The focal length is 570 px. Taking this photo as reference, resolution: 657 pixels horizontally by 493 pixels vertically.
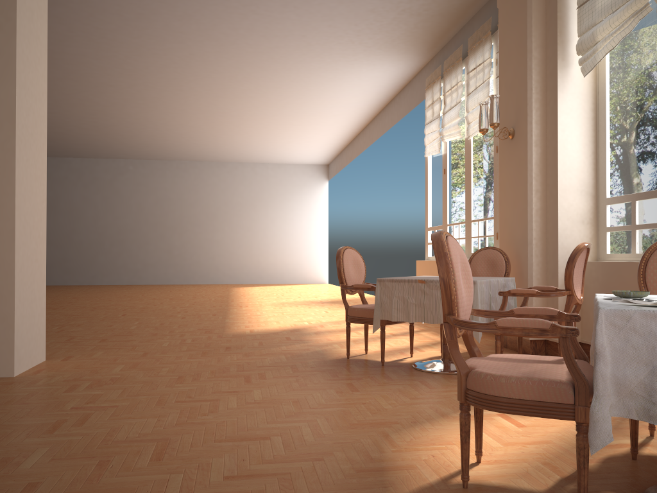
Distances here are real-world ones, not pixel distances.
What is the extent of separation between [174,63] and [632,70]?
7087mm

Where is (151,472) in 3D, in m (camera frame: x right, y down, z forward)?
(-0.68, 0.84, 2.19)

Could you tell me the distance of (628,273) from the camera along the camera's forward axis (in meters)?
4.12

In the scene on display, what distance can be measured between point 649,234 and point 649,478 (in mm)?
2508

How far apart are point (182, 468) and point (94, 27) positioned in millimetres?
7333

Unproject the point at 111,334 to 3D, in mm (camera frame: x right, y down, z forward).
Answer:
(-2370, 880, 6208)

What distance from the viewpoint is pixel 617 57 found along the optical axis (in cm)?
449

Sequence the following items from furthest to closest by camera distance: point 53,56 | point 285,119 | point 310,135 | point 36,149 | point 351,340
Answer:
1. point 310,135
2. point 285,119
3. point 53,56
4. point 351,340
5. point 36,149

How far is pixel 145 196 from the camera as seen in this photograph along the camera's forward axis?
59.7 ft

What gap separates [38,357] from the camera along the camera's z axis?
14.6ft

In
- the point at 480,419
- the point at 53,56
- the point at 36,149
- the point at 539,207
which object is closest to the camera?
the point at 480,419

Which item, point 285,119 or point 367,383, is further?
point 285,119

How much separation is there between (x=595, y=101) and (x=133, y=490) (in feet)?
14.8

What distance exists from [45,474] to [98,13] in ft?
22.4

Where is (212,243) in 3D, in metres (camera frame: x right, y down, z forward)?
(-3.77, -0.32, 18.54)

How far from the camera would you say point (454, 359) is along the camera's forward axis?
2037 millimetres

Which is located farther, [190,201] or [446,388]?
[190,201]

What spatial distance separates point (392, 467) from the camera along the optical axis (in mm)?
2240

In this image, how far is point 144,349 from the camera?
5.15 metres

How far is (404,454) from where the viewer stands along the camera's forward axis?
2380mm

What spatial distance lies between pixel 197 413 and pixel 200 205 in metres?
16.0

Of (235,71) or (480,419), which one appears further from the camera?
(235,71)

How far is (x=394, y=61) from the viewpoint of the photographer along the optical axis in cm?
918
